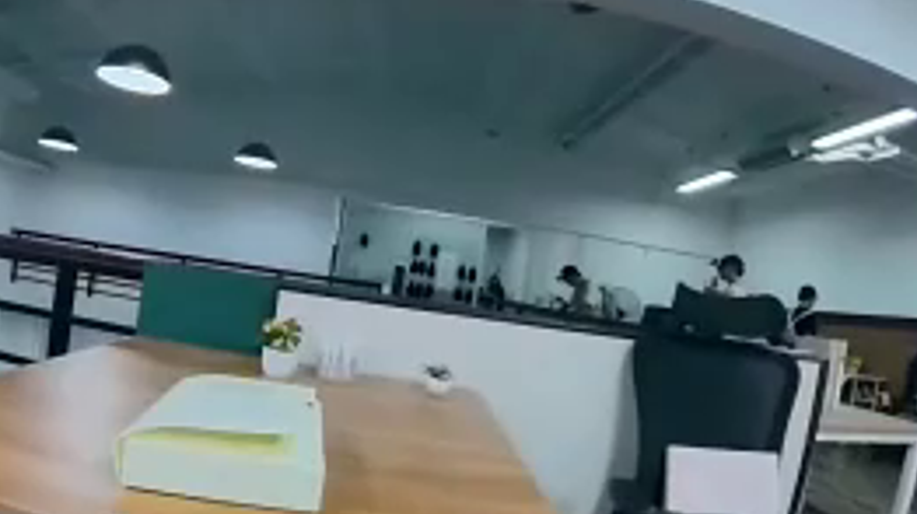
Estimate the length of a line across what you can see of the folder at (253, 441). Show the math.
Actual size ≈ 23.4 cm
Edge pixels: (130, 426), (324, 450)
Apparent size = √((324 - 130)² + (450 - 426)²) = 195 px
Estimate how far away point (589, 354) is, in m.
1.465
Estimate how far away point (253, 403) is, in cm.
70.5
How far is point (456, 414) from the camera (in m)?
1.159
